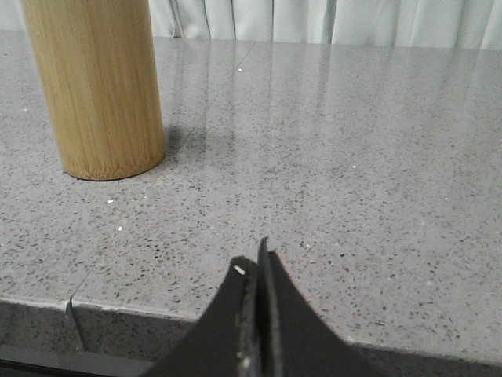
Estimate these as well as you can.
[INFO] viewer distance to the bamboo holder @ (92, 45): 24.1 cm
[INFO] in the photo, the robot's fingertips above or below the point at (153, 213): below
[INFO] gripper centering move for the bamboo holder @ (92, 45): left 10.1 cm, up 6.4 cm
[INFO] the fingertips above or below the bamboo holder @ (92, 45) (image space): below
